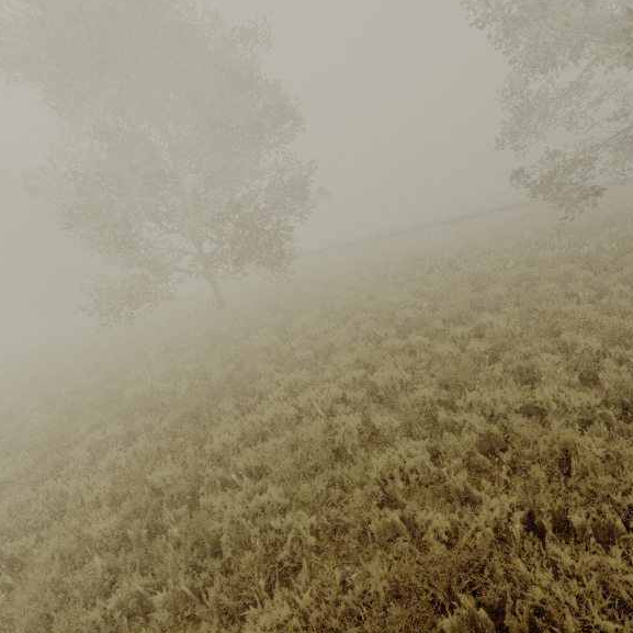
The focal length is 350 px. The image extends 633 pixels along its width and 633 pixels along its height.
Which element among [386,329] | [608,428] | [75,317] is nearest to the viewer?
[608,428]

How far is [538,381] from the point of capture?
21.0 feet

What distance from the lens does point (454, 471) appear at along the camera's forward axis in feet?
15.9

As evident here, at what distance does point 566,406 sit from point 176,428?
7277 millimetres

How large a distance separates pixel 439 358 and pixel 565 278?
530 cm

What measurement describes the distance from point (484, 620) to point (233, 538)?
280cm

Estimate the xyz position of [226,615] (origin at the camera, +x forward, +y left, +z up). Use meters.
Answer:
(3.62, 0.92, -3.05)

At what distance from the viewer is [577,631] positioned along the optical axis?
2.79 metres

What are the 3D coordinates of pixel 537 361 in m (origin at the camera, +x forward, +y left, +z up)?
(6.36, -3.94, -0.80)

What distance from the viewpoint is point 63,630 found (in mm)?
3546

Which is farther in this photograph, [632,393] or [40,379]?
[40,379]

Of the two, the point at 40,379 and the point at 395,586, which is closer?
the point at 395,586

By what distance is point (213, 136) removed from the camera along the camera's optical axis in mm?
15552

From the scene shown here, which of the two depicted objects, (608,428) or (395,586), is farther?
(608,428)

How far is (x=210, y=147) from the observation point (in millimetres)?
17222

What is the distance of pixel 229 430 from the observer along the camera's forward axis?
678 cm

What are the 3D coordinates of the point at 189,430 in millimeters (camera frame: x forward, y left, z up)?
(6746, 2449, -2189)

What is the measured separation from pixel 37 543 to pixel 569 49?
24915 millimetres

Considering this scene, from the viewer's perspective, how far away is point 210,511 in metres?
5.29

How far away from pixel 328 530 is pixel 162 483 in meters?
2.98

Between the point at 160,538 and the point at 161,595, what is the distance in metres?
1.34

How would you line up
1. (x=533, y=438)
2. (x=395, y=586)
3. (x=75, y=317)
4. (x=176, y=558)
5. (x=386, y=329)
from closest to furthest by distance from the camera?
(x=395, y=586) → (x=176, y=558) → (x=533, y=438) → (x=386, y=329) → (x=75, y=317)

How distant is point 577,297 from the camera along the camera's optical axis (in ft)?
31.2
